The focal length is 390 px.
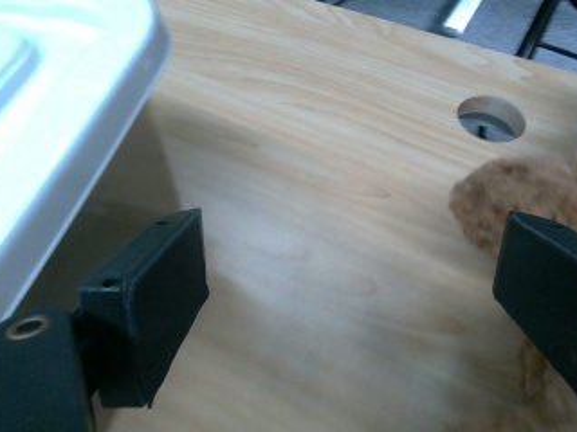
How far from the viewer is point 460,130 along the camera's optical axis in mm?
280

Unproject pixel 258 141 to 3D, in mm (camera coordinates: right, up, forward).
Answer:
(-21, 54, 283)

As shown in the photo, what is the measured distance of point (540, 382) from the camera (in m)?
0.166

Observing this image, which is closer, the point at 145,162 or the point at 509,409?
the point at 509,409

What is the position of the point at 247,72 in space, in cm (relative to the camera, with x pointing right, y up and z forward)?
(-3.3, 11.9, 32.6)

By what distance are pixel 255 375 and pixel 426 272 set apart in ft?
0.359

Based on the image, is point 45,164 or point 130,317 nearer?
point 130,317

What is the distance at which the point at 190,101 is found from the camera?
0.310m

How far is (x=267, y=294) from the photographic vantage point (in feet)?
0.718

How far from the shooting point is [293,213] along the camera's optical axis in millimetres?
247

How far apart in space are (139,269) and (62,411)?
2.7cm

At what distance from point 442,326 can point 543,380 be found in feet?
0.167

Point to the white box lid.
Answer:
[11, 116]

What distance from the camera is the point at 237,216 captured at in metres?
0.249

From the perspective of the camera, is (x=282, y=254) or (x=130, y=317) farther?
(x=282, y=254)

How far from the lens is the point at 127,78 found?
13.0 cm

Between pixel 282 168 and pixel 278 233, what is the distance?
0.168ft

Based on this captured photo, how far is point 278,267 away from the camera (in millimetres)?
228
